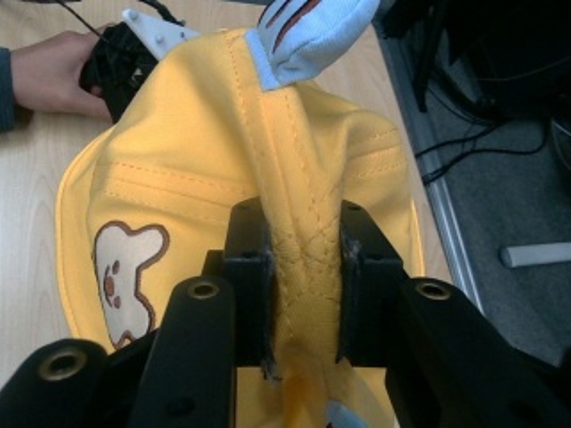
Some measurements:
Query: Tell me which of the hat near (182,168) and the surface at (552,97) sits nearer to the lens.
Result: The hat near (182,168)
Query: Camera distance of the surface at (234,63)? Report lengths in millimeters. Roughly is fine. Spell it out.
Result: Eighty-six millimetres
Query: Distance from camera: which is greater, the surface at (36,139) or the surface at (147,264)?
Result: The surface at (36,139)
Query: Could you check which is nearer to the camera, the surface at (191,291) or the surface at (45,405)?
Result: The surface at (45,405)
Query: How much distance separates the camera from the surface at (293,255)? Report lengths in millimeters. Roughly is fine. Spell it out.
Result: Eighty-seven millimetres
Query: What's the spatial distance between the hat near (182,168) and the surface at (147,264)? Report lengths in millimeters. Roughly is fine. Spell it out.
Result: Thirty-one millimetres
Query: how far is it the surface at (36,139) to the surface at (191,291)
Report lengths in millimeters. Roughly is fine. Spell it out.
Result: Four hundred three millimetres
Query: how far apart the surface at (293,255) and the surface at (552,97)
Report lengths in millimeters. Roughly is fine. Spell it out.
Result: One thousand nine hundred three millimetres
